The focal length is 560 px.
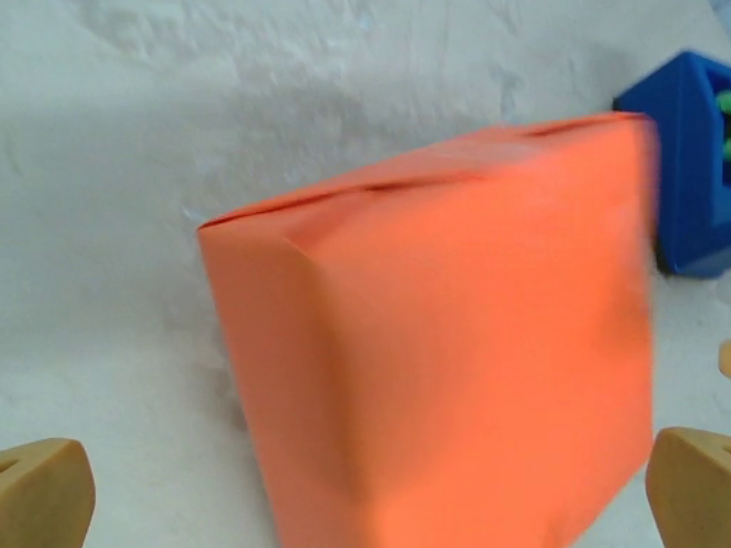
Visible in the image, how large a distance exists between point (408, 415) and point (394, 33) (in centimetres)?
28.4

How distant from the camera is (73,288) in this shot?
0.720 ft

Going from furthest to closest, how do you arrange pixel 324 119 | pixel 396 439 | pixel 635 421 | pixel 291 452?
pixel 324 119, pixel 635 421, pixel 291 452, pixel 396 439

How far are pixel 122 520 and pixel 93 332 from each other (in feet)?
0.231

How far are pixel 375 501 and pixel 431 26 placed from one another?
325 millimetres

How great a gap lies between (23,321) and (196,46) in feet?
0.527

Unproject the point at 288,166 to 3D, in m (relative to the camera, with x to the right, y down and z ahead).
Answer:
(-0.040, -0.055, 0.284)

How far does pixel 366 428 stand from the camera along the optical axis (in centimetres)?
13.9

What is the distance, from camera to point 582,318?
0.191 meters

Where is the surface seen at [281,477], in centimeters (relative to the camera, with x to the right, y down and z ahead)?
(-2.8, 6.6, 18.3)

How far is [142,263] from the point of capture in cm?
23.5

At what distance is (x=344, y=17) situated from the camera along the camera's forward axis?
0.339m

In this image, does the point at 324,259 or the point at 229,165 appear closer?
the point at 324,259

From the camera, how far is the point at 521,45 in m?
0.415

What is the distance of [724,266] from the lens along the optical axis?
395 millimetres

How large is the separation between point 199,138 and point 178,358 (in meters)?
0.107

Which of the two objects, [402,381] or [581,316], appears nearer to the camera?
[402,381]

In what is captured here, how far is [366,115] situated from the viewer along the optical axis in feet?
1.051

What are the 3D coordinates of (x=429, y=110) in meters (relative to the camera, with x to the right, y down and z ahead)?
(0.040, -0.102, 0.346)

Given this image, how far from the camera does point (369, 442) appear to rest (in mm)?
140

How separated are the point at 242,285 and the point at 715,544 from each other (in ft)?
0.380

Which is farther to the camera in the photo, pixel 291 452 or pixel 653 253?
pixel 653 253

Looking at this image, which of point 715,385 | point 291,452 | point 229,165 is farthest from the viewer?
point 715,385
